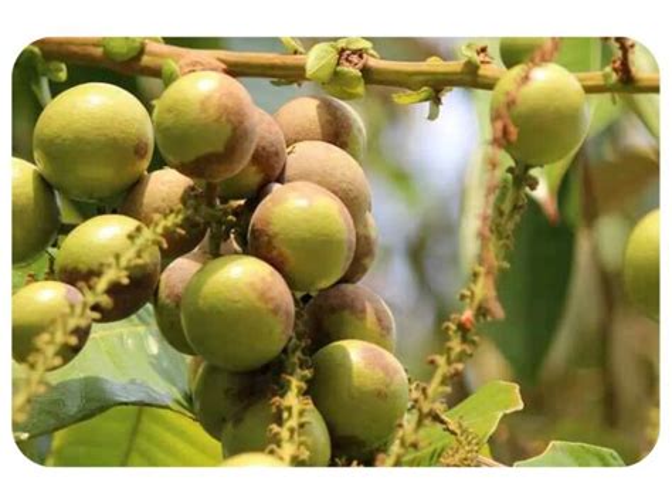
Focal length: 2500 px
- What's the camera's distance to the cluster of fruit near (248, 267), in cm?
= 67.5
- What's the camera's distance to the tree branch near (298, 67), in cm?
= 72.5
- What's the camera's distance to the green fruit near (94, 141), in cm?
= 70.2
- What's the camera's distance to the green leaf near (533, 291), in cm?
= 96.6
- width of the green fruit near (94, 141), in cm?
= 3.2
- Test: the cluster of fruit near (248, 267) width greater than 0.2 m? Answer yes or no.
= no
